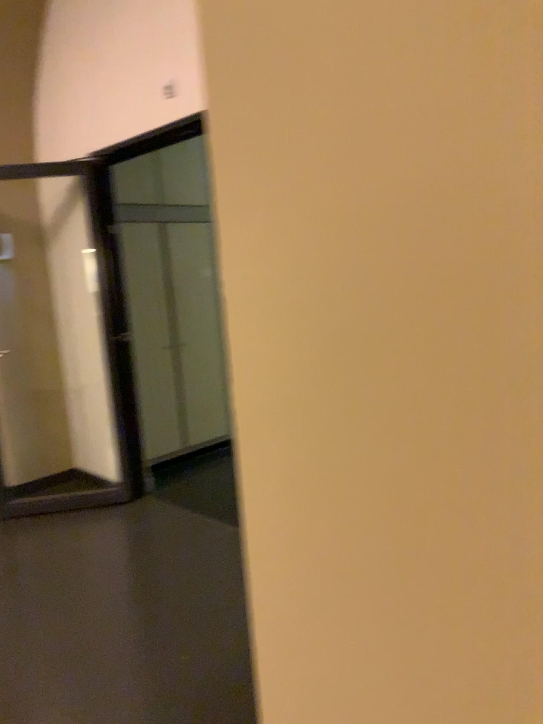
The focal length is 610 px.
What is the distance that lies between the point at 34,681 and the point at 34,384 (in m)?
2.42

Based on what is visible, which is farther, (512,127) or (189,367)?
(189,367)

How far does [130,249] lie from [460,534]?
4.00m

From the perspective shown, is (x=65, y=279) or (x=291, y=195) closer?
(x=291, y=195)

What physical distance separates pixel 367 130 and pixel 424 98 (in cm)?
8

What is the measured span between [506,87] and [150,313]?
3944mm

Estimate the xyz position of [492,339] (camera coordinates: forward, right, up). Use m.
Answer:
(0.68, 0.25, 0.02)

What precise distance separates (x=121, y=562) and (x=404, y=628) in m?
2.58

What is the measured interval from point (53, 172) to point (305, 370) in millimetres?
3314

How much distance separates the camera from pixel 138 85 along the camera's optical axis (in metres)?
3.16

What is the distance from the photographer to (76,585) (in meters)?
2.93

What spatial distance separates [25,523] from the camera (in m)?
3.73

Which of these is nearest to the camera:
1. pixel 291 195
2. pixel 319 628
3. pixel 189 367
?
pixel 291 195

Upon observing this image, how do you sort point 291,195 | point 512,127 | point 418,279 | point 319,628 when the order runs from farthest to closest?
point 319,628 → point 291,195 → point 418,279 → point 512,127

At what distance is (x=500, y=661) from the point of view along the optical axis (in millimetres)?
737

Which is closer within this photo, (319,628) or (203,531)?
(319,628)

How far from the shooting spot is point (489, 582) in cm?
73

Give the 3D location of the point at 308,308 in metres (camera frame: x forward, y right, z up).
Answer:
(0.87, 0.05, 0.07)

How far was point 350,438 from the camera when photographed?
0.86 meters

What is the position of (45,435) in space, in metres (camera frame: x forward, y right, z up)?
(4.32, -1.60, -0.58)

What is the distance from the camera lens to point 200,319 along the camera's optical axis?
4.60m

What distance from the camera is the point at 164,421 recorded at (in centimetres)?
425

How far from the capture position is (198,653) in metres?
2.33
